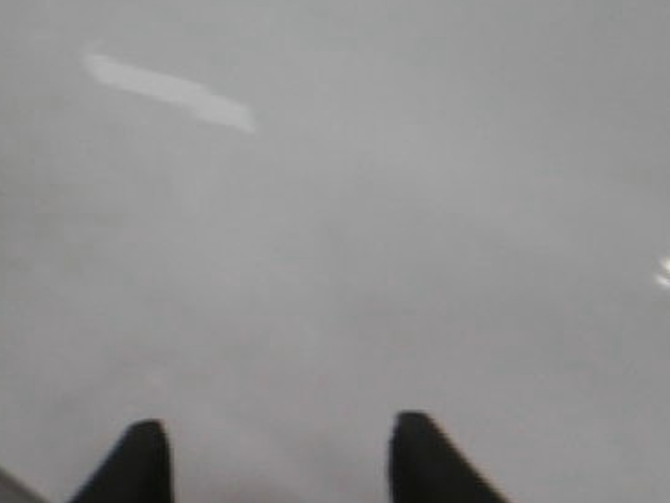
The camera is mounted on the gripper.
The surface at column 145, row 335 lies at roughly 21.5 cm from the camera.
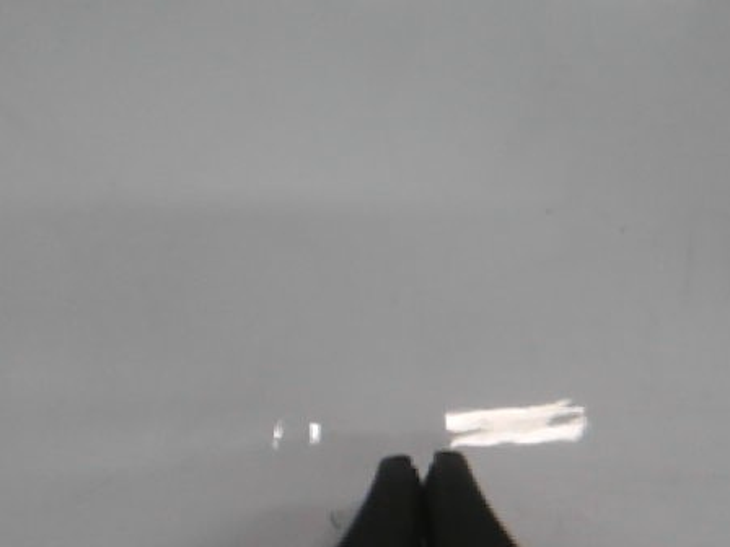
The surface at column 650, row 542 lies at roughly 14.7 cm from the camera.
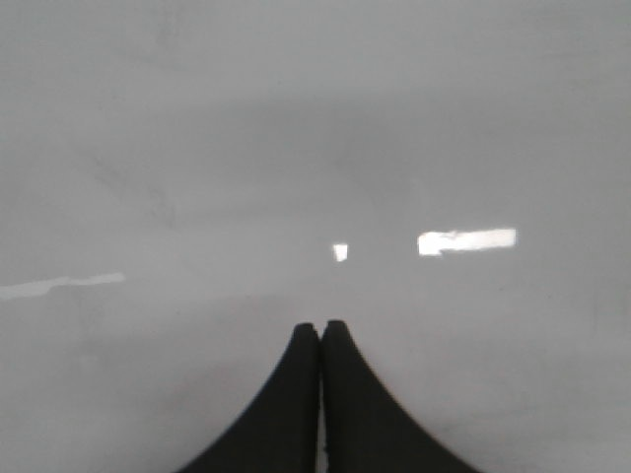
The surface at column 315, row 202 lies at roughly 16.1 cm from the camera.
